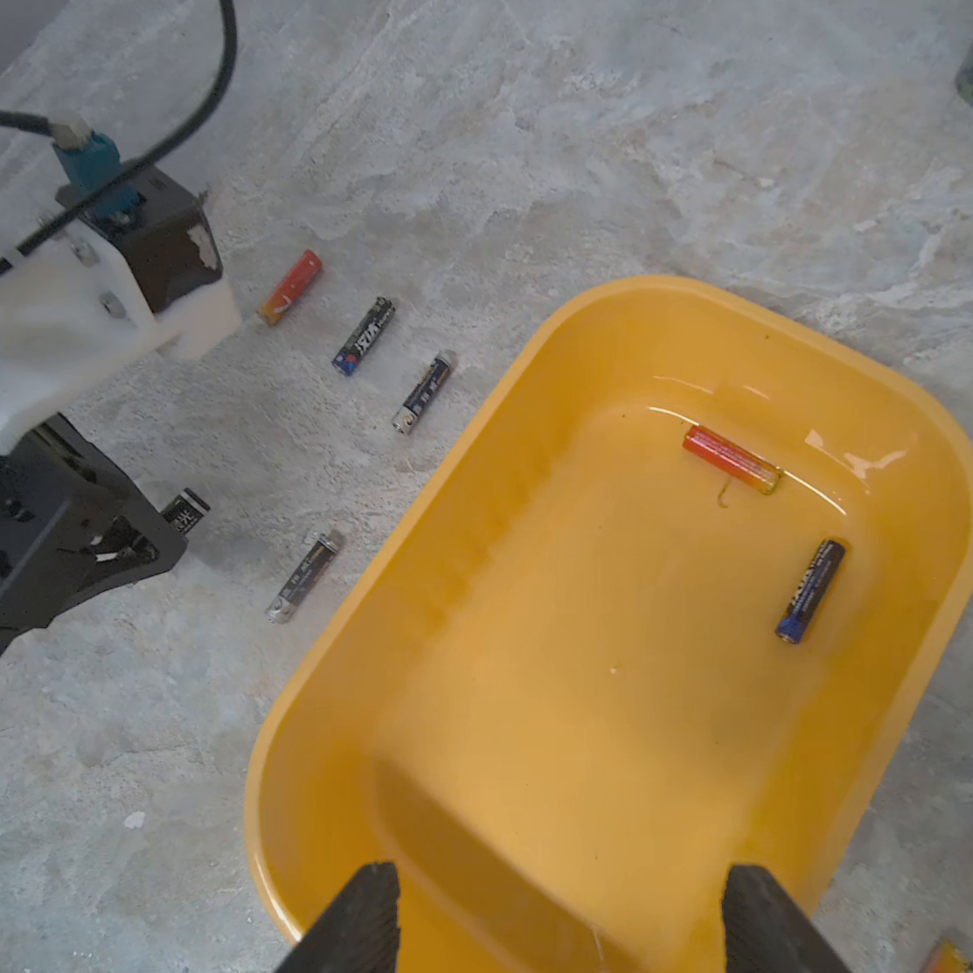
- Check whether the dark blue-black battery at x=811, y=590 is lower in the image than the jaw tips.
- No.
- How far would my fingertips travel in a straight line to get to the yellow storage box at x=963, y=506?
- 17.3 cm in a straight line.
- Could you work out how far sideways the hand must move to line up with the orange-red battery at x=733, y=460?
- Something like 7.5 cm right.
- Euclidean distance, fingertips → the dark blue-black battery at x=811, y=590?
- roughly 18.0 cm
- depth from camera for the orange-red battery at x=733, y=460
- Roughly 25.8 cm.
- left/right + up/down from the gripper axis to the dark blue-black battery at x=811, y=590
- Shift 10.1 cm right and 3.1 cm down.
